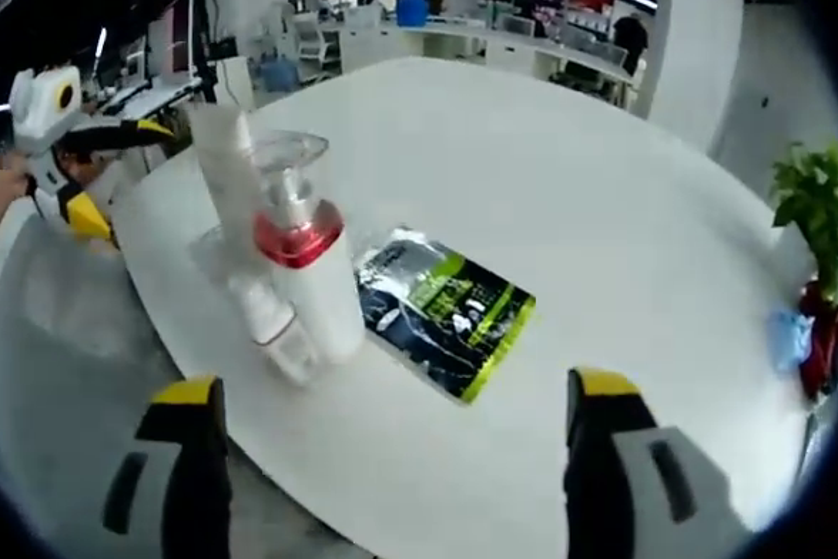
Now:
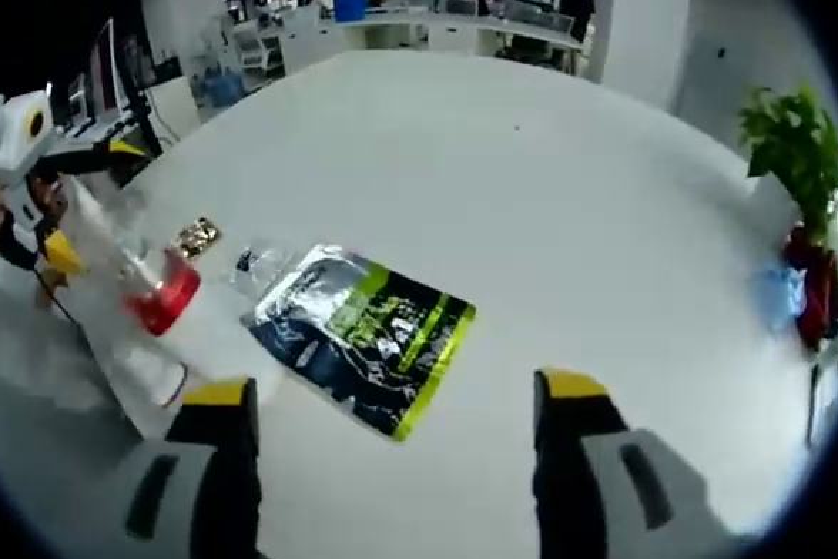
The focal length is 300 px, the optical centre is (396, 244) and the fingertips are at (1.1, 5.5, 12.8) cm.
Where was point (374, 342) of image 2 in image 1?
[449, 317]
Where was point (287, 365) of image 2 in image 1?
[368, 328]
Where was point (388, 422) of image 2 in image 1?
[457, 386]
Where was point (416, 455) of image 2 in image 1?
[479, 419]
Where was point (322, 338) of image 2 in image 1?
[403, 308]
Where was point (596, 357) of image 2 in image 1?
[630, 361]
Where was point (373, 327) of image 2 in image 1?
[449, 304]
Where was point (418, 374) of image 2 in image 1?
[486, 348]
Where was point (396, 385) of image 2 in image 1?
[467, 356]
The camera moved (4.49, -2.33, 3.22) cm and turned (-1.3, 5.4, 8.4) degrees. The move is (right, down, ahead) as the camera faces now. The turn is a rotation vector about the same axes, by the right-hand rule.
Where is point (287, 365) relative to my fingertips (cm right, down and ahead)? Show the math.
Same point in image 1: (368, 328)
Lens distortion: too large to triangulate
Depth by eye: about 19.8 cm
Right of the camera: about -8.1 cm
Down from the camera: about 8.9 cm
Offset = (right, down, depth) - fingertips = (-8.1, 8.9, 19.8) - (1.1, 5.5, 12.8) = (-9.2, 3.4, 7.0) cm
Would the fingertips close on that exact spot? no
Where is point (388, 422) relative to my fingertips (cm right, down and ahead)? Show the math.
Same point in image 1: (457, 386)
Lens distortion: too large to triangulate
Depth by eye: about 16.9 cm
Right of the camera: about -0.5 cm
Down from the camera: about 11.5 cm
Offset = (right, down, depth) - fingertips = (-0.5, 11.5, 16.9) - (1.1, 5.5, 12.8) = (-1.6, 6.0, 4.1) cm
Would the fingertips close on that exact spot? no
